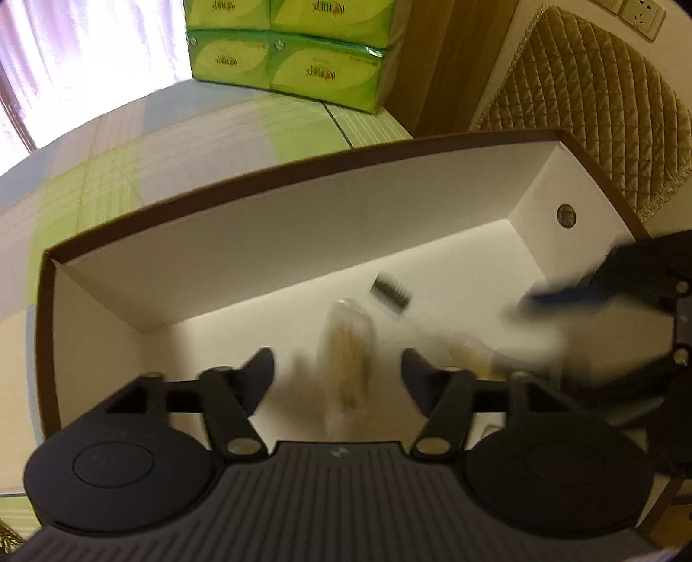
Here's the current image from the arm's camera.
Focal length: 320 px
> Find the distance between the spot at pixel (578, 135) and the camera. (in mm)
421
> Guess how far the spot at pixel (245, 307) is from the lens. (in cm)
21.2
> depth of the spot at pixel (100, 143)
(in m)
0.282
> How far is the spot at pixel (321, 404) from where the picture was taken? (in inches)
7.5
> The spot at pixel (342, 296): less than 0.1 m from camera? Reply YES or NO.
NO.
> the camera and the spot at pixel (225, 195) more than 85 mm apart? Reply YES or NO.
YES.
